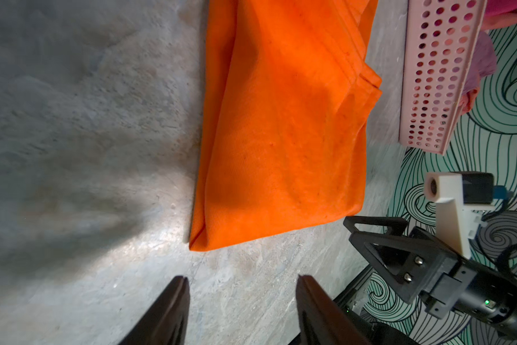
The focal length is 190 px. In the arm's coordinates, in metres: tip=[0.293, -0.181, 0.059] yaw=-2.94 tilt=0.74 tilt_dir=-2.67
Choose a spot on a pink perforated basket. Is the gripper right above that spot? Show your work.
Pink perforated basket: at (445, 23)
Going straight down, the gripper lands at: (205, 248)
Offset right in the image ≈ 0.379 m
Offset up in the image ≈ 0.193 m
Image right, in the arm's axes = (cos(yaw), sin(yaw)) = (cos(-2.94), sin(-2.94)) = (-0.980, -0.200)
Image up, in the arm's axes = (-sin(yaw), cos(yaw)) = (0.200, -0.980)
Move = offset right * image right + offset up * image up = 0.379 * (-0.980, -0.200) + 0.193 * (0.200, -0.980) = (-0.333, -0.265) m
Goal = tip + move = (0.293, -0.181) + (-0.333, -0.265) = (-0.040, -0.446) m
Distance to move = sqrt((-0.333)^2 + (-0.265)^2) = 0.426 m
Lined up (within 0.02 m)? 0.426 >= 0.02, so no
